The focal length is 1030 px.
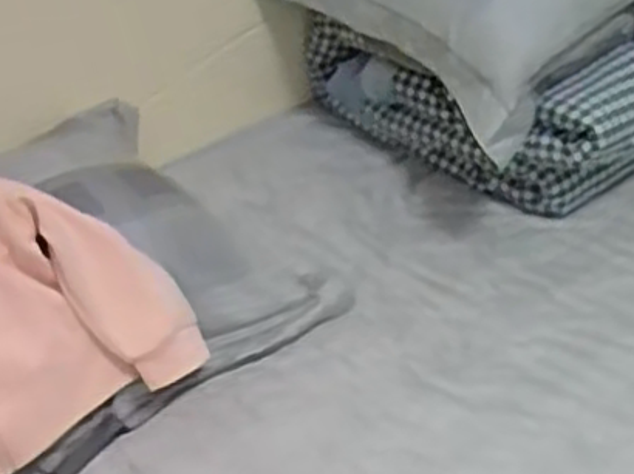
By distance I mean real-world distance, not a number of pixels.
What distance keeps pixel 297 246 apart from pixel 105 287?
378mm

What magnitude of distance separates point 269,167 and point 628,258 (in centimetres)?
50.7

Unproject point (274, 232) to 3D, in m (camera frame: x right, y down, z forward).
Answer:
(-0.057, -0.006, 1.369)

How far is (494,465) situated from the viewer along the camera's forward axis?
1.028 m

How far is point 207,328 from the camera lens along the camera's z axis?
3.774ft

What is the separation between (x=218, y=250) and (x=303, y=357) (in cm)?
16.1

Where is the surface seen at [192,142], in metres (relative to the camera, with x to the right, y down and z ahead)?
(-0.194, -0.146, 1.592)

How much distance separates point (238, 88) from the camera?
1.576 metres

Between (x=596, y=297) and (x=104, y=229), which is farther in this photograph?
(x=596, y=297)

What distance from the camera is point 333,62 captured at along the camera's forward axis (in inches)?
64.81

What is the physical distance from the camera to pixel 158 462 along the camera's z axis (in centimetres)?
102.6

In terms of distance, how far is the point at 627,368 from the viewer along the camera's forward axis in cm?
114.9

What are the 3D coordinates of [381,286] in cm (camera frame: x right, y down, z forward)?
(7.6, 6.0, 125.2)

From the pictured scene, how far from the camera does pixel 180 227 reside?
1185 mm

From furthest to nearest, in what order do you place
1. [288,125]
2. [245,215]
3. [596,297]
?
[288,125] > [245,215] > [596,297]

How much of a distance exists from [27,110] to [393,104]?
51.7 cm

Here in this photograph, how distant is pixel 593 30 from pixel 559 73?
0.290 ft

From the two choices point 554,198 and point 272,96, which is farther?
point 272,96

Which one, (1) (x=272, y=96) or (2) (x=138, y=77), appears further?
(1) (x=272, y=96)

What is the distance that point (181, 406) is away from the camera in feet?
3.608

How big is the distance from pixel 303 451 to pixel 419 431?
12.1 centimetres

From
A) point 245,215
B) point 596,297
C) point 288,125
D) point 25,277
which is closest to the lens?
point 25,277

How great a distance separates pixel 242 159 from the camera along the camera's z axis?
1.520m
